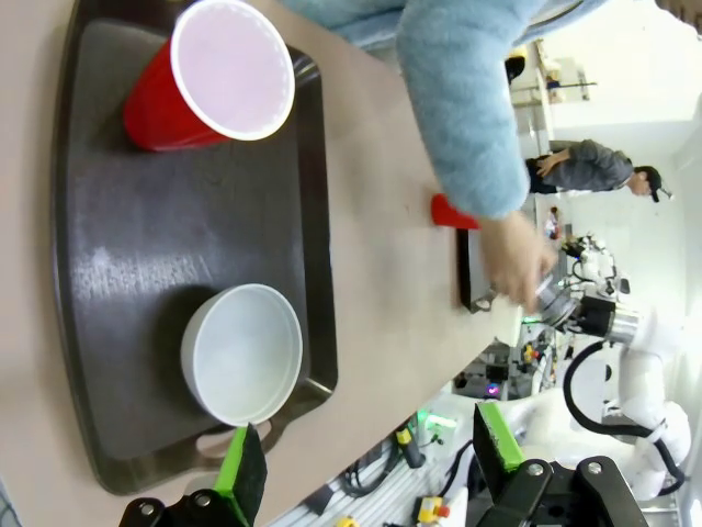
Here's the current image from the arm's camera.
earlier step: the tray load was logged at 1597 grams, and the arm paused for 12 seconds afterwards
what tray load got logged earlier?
the tray load was logged at 1597 grams.
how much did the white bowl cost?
can't tell from the photo
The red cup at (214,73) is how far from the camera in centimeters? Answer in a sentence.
It's about 25.5 cm away.
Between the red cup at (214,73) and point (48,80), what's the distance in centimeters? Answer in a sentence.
It's about 12.7 cm.
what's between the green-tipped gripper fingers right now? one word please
nothing
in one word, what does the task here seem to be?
tidying
